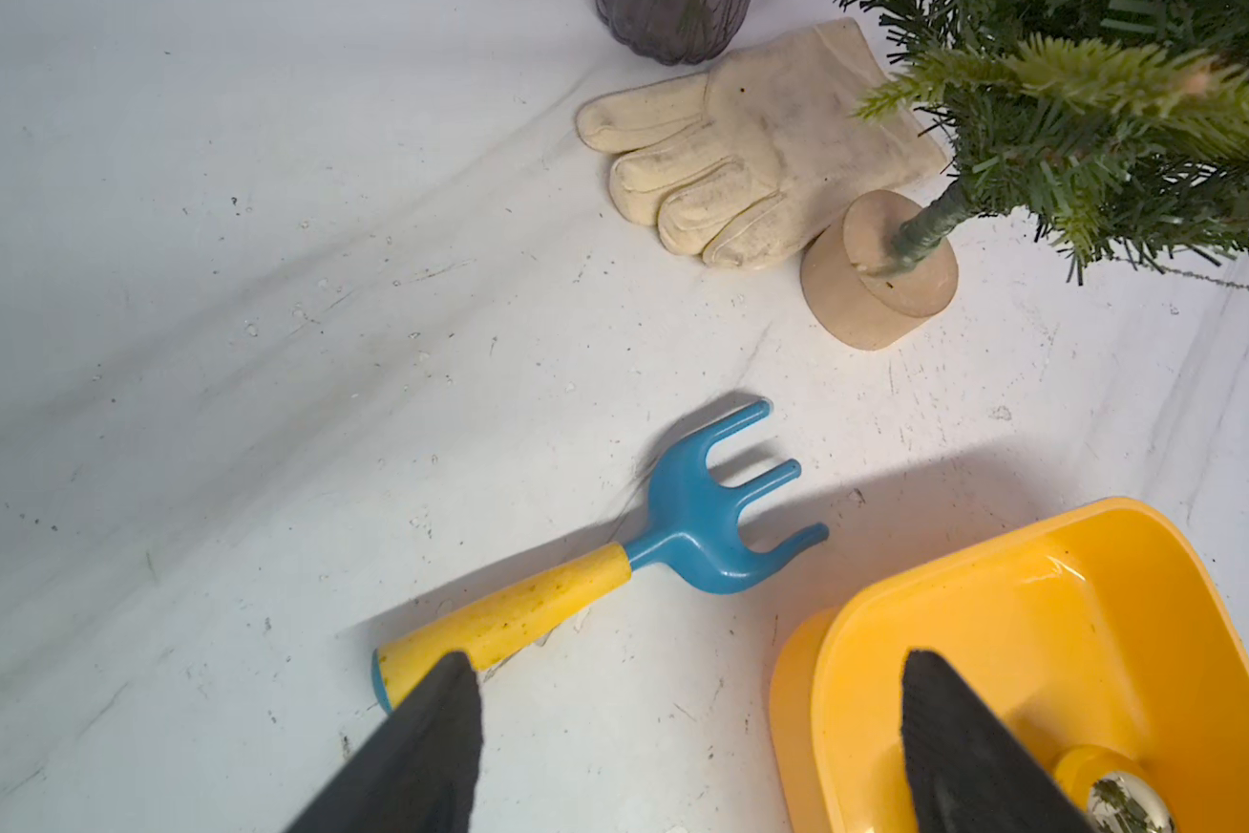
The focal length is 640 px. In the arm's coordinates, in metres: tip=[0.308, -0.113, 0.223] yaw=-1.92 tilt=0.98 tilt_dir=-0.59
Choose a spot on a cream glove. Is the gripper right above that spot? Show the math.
Cream glove: pixel (750, 146)
Spot straight below the gripper: (540, 681)
Gap right in the image: about 0.097 m
Gap up in the image: about 0.279 m
Image right, in the arm's axes = (cos(yaw), sin(yaw)) = (cos(-1.92), sin(-1.92)) = (-0.342, -0.940)
Image up, in the arm's axes = (-sin(yaw), cos(yaw)) = (0.940, -0.342)
Move = gap right * image right + gap up * image up = 0.097 * (-0.342, -0.940) + 0.279 * (0.940, -0.342) = (0.229, -0.187) m
Target = tip + move = (0.308, -0.113) + (0.229, -0.187) = (0.537, -0.300) m
Distance to move = sqrt(0.229^2 + (-0.187)^2) = 0.296 m
Lined up (within 0.02 m)? 0.296 >= 0.02, so no
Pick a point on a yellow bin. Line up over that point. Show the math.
Yellow bin: pixel (1074, 615)
Spot straight below the gripper: (540, 681)
Gap right in the image: about 0.300 m
Gap up in the image: about 0.028 m
Image right, in the arm's axes = (cos(yaw), sin(yaw)) = (cos(-1.92), sin(-1.92)) = (-0.342, -0.940)
Image up, in the arm's axes = (-sin(yaw), cos(yaw)) = (0.940, -0.342)
Move = gap right * image right + gap up * image up = 0.300 * (-0.342, -0.940) + 0.028 * (0.940, -0.342) = (-0.076, -0.292) m
Target = tip + move = (0.308, -0.113) + (-0.076, -0.292) = (0.232, -0.405) m
Distance to move = sqrt((-0.076)^2 + (-0.292)^2) = 0.302 m
Already lined up (within 0.02 m)? 0.302 >= 0.02, so no
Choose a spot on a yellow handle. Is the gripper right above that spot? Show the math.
Yellow handle: pixel (515, 615)
Spot straight below the gripper: (540, 681)
Gap right in the image: about -0.015 m
Gap up in the image: about 0.022 m
Image right, in the arm's axes = (cos(yaw), sin(yaw)) = (cos(-1.92), sin(-1.92)) = (-0.342, -0.940)
Image up, in the arm's axes = (-sin(yaw), cos(yaw)) = (0.940, -0.342)
Move = gap right * image right + gap up * image up = -0.015 * (-0.342, -0.940) + 0.022 * (0.940, -0.342) = (0.026, 0.007) m
Target = tip + move = (0.308, -0.113) + (0.026, 0.007) = (0.334, -0.106) m
Distance to move = sqrt(0.026^2 + 0.007^2) = 0.027 m
Lined up (within 0.02 m)? 0.027 >= 0.02, so no
